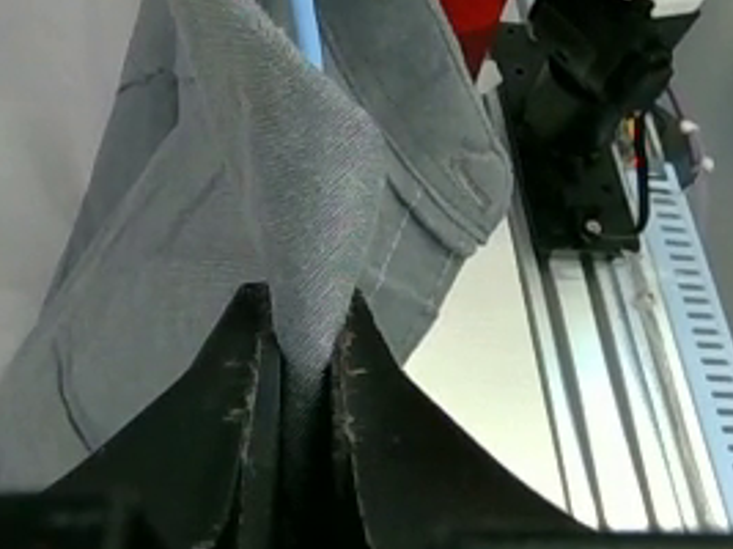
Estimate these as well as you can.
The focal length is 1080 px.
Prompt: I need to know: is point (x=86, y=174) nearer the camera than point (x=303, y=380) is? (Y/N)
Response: N

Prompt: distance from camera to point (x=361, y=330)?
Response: ~12.5 cm

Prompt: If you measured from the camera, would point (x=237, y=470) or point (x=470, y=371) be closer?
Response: point (x=237, y=470)

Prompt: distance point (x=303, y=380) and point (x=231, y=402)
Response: ~1.3 cm

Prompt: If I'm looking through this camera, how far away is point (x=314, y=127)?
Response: ~12.0 cm

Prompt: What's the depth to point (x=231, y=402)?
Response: ~10.2 cm

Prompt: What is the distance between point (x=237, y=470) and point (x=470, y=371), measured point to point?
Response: ~53.9 cm

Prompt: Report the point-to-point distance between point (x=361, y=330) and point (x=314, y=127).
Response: ~2.4 cm

